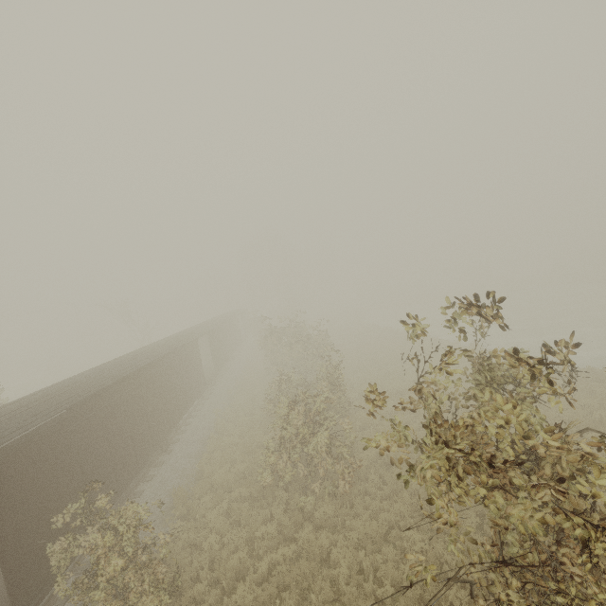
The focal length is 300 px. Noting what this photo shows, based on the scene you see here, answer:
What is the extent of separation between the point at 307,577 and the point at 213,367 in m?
20.3

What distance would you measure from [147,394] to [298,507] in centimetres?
776

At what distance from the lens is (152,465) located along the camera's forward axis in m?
14.0

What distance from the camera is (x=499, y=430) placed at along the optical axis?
4.10m

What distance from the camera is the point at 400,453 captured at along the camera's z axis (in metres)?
11.8

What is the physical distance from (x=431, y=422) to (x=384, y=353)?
963 inches

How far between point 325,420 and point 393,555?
14.9 ft

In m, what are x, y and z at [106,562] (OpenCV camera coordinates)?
(-4.25, 5.62, 6.55)

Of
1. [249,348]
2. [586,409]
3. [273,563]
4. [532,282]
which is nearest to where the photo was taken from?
[273,563]

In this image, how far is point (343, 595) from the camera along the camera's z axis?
7.43 meters

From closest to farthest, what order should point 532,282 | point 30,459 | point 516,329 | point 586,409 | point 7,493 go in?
point 7,493 < point 30,459 < point 586,409 < point 516,329 < point 532,282

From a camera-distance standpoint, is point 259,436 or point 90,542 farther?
point 259,436

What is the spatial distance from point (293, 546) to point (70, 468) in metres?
6.52

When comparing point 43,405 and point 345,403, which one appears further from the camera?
point 345,403

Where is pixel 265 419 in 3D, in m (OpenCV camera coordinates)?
(-2.21, 6.90, 17.88)

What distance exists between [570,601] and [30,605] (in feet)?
33.3

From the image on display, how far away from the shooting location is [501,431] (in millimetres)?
4098

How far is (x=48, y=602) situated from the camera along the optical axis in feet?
25.8

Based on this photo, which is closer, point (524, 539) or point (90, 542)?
point (524, 539)

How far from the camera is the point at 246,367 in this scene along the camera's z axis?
30.6 metres

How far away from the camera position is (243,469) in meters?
12.8

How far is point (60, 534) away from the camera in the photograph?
25.0 feet
